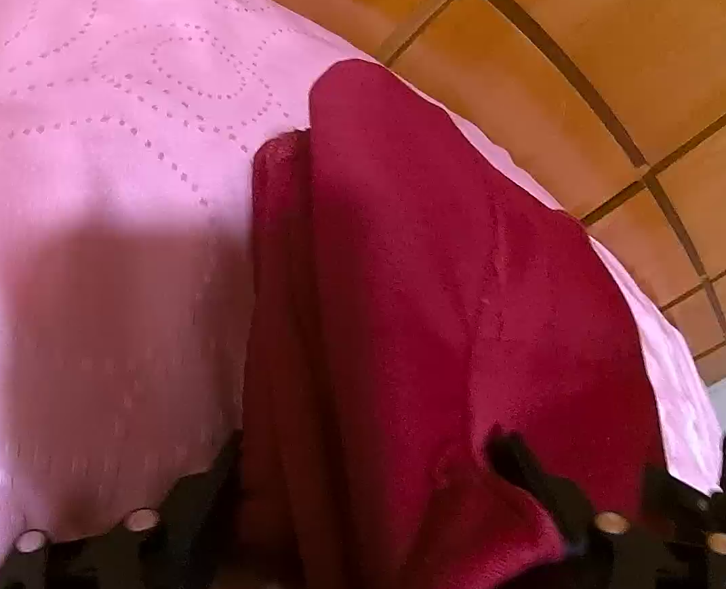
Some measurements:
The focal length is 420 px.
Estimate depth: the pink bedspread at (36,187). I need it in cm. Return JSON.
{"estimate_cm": 10.3}
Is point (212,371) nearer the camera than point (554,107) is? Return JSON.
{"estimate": true}
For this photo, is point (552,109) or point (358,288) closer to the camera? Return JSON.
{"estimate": "point (358,288)"}
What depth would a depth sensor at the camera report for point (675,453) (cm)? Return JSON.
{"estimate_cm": 37.5}
